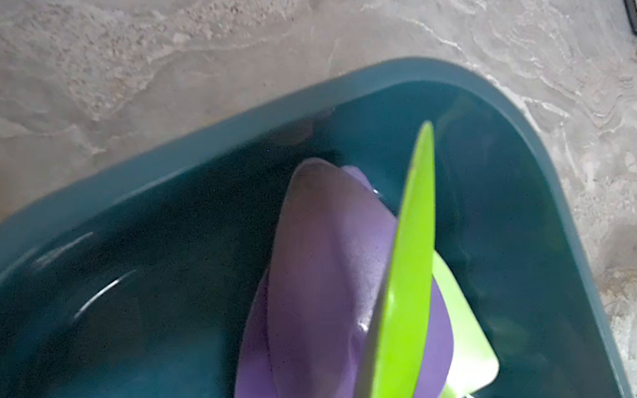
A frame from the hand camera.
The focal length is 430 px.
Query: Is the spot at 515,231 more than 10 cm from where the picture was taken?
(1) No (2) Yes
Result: 2
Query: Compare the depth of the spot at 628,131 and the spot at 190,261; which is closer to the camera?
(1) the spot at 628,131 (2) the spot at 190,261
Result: 2
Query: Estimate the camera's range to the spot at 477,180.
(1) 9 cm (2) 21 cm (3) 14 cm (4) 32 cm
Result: 3
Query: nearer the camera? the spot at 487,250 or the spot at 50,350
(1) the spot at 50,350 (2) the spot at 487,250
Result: 1
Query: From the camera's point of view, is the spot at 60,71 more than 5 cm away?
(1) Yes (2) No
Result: 1
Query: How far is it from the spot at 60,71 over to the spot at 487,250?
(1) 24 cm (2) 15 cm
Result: 2
